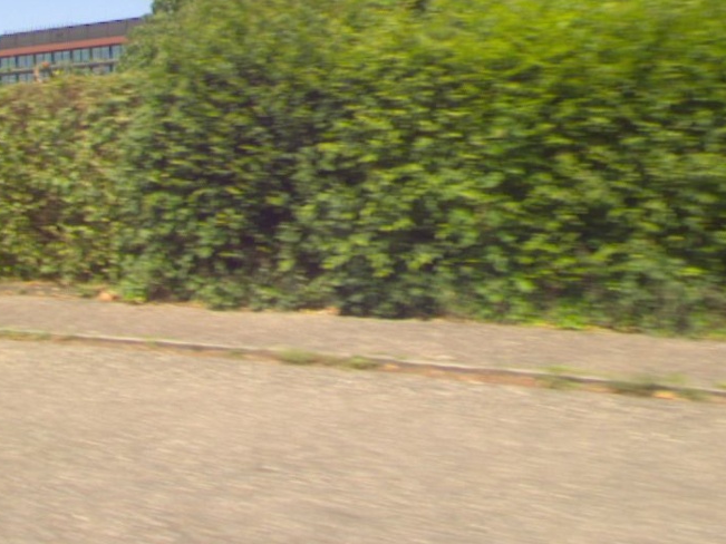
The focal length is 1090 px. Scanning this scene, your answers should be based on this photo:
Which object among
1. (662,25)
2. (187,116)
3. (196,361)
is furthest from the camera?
(187,116)

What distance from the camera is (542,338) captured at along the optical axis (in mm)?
7858

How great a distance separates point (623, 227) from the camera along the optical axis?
8.08 metres

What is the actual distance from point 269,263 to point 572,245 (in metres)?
2.58

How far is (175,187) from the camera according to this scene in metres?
9.66

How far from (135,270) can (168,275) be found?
24.1 inches

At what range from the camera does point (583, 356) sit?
23.7 feet

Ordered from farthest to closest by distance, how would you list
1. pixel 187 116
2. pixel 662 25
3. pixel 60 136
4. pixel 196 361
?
pixel 60 136
pixel 187 116
pixel 662 25
pixel 196 361

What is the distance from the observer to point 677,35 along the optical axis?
25.1 ft

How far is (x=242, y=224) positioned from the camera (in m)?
9.31

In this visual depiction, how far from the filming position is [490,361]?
23.1 ft

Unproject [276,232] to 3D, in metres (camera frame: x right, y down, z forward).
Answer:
(-0.76, -0.33, 9.34)

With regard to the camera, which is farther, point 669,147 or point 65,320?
point 65,320

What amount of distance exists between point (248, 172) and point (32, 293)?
2.83 metres

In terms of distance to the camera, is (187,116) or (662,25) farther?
(187,116)

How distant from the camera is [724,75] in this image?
7729mm

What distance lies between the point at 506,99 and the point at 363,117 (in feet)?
3.93

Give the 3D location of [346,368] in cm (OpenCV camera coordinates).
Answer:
(-13, 60, 721)

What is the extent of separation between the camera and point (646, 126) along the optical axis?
7848 mm

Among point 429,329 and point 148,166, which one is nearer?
point 429,329

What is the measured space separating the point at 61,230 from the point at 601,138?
5477mm

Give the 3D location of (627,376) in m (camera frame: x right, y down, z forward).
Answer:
(1.50, 0.57, 6.53)

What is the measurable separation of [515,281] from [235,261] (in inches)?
101
